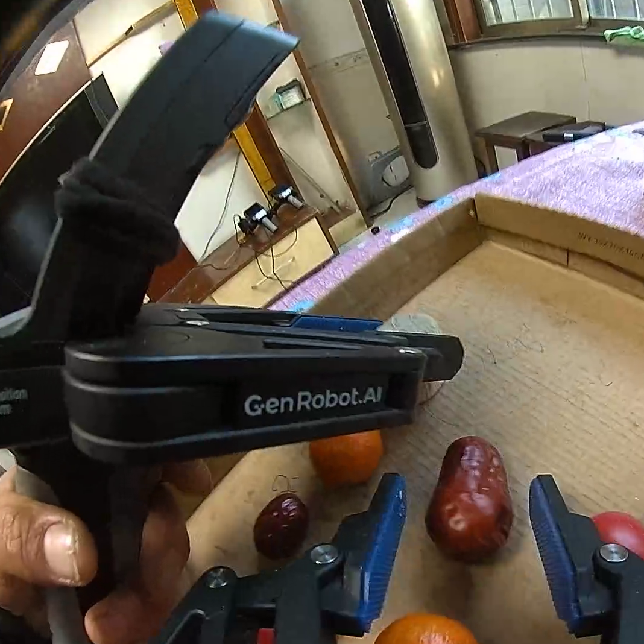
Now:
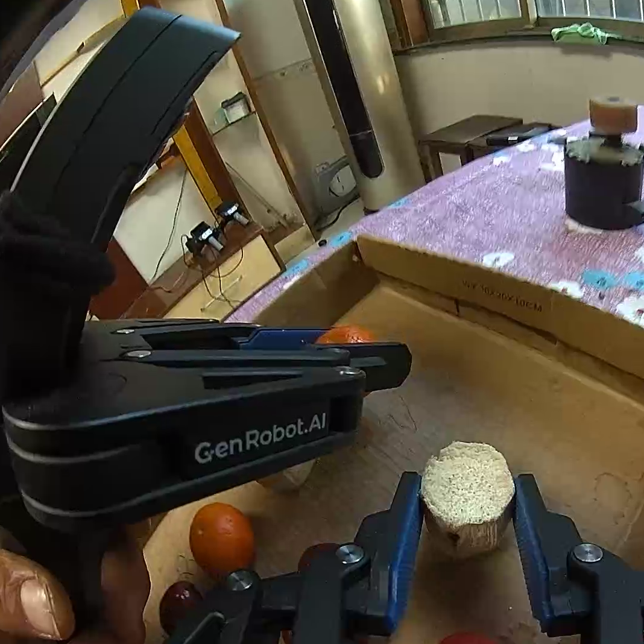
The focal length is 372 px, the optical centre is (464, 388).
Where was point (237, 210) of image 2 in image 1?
[291, 193]
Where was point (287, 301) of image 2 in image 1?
[411, 241]
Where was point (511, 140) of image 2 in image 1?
[567, 137]
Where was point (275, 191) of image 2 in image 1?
[328, 177]
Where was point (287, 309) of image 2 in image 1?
[411, 248]
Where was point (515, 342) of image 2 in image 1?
[620, 290]
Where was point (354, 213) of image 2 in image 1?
[407, 203]
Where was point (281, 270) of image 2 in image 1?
[335, 252]
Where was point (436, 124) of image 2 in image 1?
[490, 119]
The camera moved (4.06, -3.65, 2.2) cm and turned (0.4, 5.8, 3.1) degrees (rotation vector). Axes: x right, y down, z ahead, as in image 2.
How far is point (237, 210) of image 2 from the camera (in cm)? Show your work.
Match in image 1: (291, 193)
Lens distortion: too large to triangulate
Depth ≈ 133.7 cm
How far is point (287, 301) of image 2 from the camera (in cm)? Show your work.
Match in image 1: (411, 241)
Lens distortion: too large to triangulate
Depth ≈ 18.6 cm
